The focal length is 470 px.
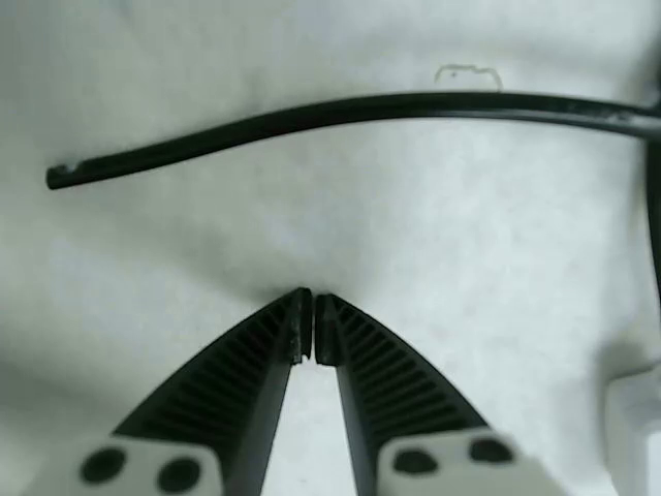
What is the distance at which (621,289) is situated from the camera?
0.116 metres

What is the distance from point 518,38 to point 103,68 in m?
0.083

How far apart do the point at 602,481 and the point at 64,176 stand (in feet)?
0.581

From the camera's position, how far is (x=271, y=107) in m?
0.099

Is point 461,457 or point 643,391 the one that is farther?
point 643,391

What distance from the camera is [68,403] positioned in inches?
5.63

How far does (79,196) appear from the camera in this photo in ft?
0.366

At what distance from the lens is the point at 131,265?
0.119 m

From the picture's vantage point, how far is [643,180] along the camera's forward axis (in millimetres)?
102

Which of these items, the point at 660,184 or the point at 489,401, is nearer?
the point at 660,184

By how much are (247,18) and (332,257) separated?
56 mm

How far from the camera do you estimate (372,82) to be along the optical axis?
0.096 m

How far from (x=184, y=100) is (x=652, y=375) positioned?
13.4 centimetres

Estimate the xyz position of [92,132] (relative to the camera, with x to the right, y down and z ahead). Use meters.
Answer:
(-0.051, -0.024, 0.104)

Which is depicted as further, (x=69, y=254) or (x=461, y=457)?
(x=69, y=254)

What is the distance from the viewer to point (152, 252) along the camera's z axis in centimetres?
11.7

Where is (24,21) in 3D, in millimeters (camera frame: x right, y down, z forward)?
(-61, -44, 94)
